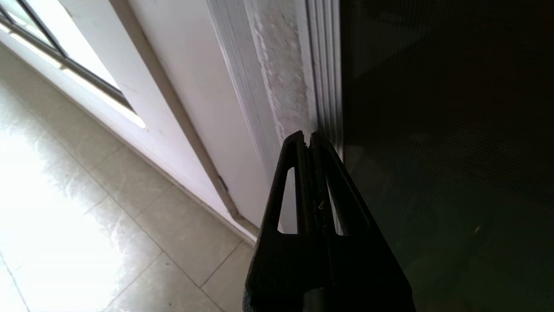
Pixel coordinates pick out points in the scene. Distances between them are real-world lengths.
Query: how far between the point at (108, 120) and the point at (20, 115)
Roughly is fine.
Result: 1.2 meters
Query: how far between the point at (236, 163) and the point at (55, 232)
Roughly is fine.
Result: 1.4 meters
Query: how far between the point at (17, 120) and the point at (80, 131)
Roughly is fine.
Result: 0.7 meters
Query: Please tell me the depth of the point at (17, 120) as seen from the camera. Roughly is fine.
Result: 2.5 meters
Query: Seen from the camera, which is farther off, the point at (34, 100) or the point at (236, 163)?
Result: the point at (34, 100)
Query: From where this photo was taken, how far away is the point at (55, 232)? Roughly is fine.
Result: 1.7 meters
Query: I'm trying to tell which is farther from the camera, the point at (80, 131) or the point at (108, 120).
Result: the point at (80, 131)
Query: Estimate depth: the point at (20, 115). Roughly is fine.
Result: 2.5 meters
